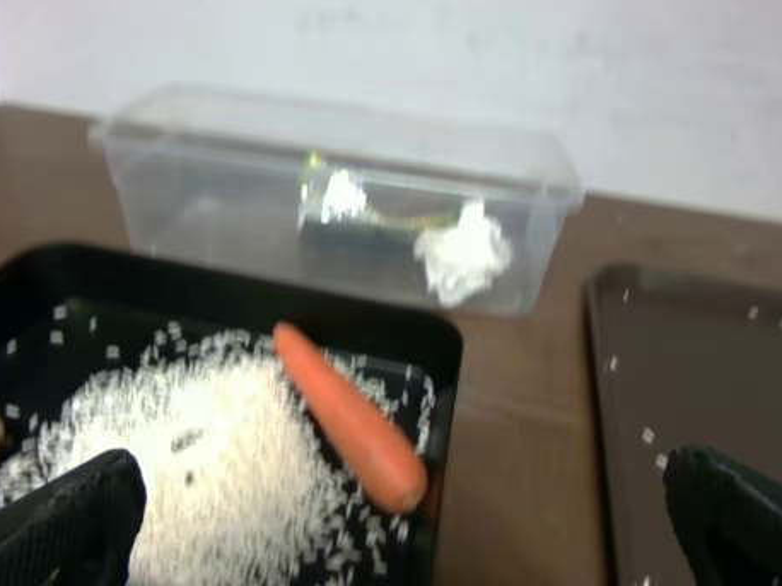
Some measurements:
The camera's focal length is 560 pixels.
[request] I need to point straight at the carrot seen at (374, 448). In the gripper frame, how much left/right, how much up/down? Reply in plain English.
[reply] In the gripper's frame, pointing the fingers straight at the carrot seen at (374, 448) calls for a shift of 1.5 cm to the left and 11.3 cm down.
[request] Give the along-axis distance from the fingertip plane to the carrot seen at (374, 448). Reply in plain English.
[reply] Only counting the approach direction, the carrot seen at (374, 448) is forward of the fingertip plane by 12.7 cm.
